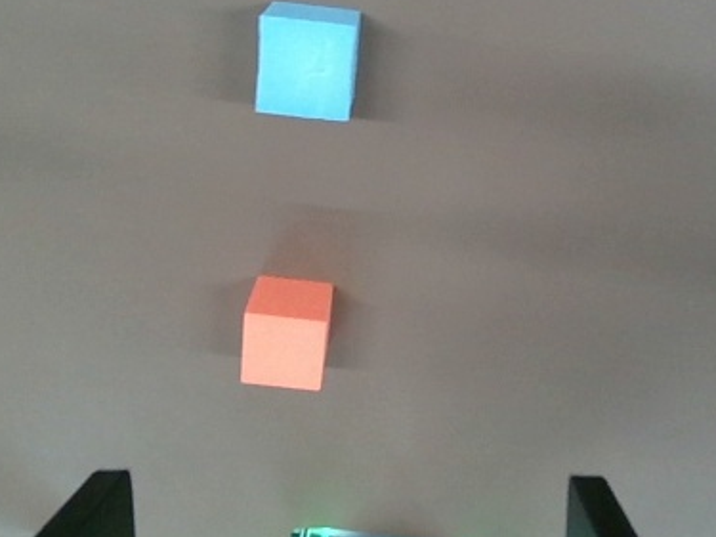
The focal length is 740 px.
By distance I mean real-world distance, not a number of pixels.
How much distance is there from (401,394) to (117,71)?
34.4 centimetres

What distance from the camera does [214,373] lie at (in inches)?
25.31

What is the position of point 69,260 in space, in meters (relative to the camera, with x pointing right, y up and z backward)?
(-0.226, 0.007, -0.597)

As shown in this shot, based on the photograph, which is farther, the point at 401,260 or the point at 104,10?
the point at 401,260

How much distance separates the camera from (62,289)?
61.0 cm

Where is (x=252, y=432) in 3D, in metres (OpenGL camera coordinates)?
(-0.092, -0.144, -0.671)

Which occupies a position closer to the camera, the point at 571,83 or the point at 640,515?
the point at 571,83

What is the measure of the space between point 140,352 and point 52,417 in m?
0.111

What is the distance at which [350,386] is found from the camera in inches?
25.29

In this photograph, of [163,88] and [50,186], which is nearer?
[163,88]

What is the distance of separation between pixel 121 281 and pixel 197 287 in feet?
0.199

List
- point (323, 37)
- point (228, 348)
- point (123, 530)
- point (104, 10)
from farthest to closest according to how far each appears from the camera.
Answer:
point (228, 348)
point (104, 10)
point (323, 37)
point (123, 530)

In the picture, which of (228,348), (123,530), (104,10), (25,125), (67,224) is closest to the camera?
(123,530)

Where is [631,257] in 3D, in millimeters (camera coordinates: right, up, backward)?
(216, 9, -571)

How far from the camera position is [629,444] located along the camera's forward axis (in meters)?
0.659

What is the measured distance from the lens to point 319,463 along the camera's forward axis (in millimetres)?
685

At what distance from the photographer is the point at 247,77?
0.521 meters

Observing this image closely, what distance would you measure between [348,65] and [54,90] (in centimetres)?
22.5

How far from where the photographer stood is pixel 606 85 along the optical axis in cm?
50.8

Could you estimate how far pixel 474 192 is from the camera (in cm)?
55.2

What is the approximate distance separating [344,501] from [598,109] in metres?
0.423

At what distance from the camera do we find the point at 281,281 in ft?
1.945

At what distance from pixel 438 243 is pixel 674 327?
0.213 m
